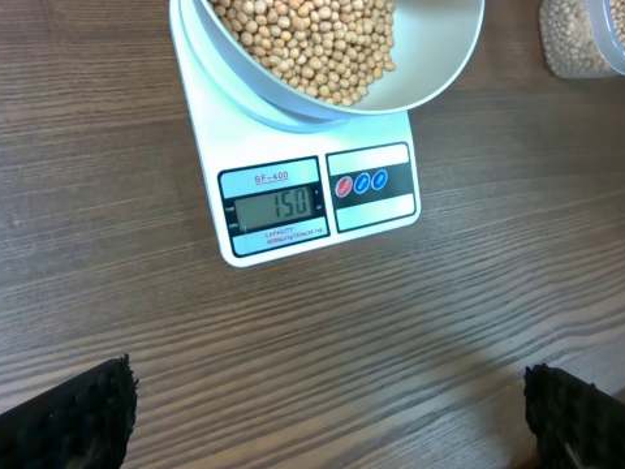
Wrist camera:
how far away is the brown wooden table located at [511, 300] from the small white square digital scale located at [371, 223]
A: 0.16 m
B: 0.32 m
A
Guess how far the small white square digital scale located at [371, 223] is from the lens.
A: 0.98 m
B: 0.17 m
C: 0.30 m
D: 0.55 m
C
Let me know the depth of the brown wooden table located at [511, 300].
A: 0.61 m
B: 0.37 m
B
I'd like the distance from the camera to the spot at pixel [386, 203].
A: 0.60 m
B: 0.16 m
C: 0.31 m
D: 1.16 m
C
Farther one, the spot at pixel [569, 340] or the spot at pixel [119, 296]?
A: the spot at pixel [569, 340]
B: the spot at pixel [119, 296]
A
Between the spot at pixel [386, 203] and the spot at pixel [103, 349], how far is it?
A: 1.93 m
B: 0.21 m
C: 0.92 m
D: 0.43 m
B
Is the spot at pixel [389, 439] in excess of 0.6 m from the lens?
A: No
B: Yes
A
From the camera, how far is the spot at pixel [30, 355]?
A: 0.39 m
B: 0.25 m
C: 0.16 m
B
